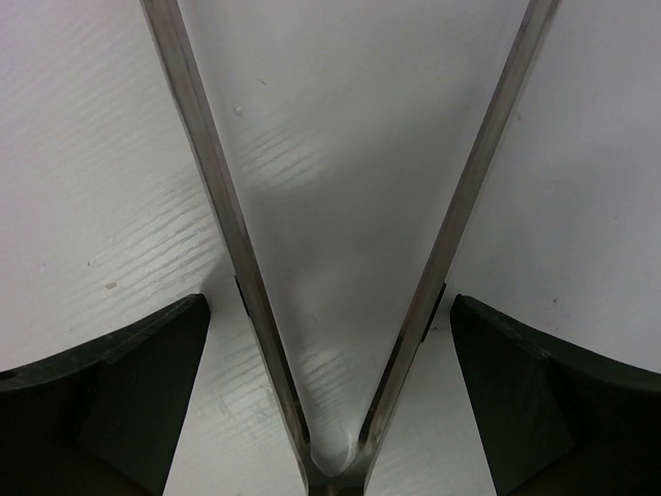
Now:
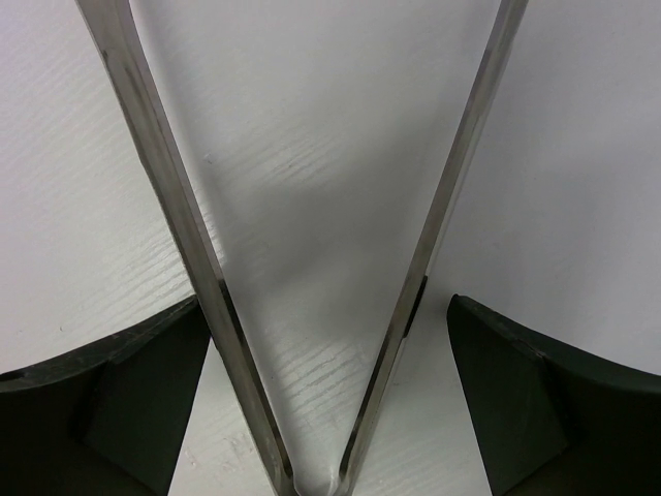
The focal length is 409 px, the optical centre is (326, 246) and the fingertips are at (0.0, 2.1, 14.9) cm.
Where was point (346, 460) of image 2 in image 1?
[365, 432]
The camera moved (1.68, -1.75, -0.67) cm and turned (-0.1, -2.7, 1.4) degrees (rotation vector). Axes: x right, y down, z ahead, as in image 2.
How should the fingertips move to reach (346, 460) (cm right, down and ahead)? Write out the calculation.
Match in image 1: (365, 432)
Lens distortion: small
Corrected for the turn = (365, 432) rotated by (0.1, 2.7, -1.4) degrees = (389, 431)
Parallax in x = 389 − 346 = 43 px
Pixels from centre = 389 − 326 = 63 px
Depth = (focal length × move right − pixels from centre × move ahead) ÷ parallax = (409 × 1.68 − 63 × (-0.67)) ÷ 43 = (687.12 − (-42.21)) ÷ 43 = 729.33 ÷ 43 = 17.0 cm
Right of the camera = (x − centre x) × depth ÷ focal length = (346 − 326) × 17.0 ÷ 409 = 0.8 cm
Down from the camera = (y − centre y) × depth ÷ focal length = (460 − 246) × 17.0 ÷ 409 = 8.9 cm
From the fingertips = (right, down, depth) − fingertips = (0.8, 8.9, 17.0) − (0.0, 2.1, 14.9) = (0.8, 6.8, 2.1) cm
Would the fingertips close on that exact spot? no
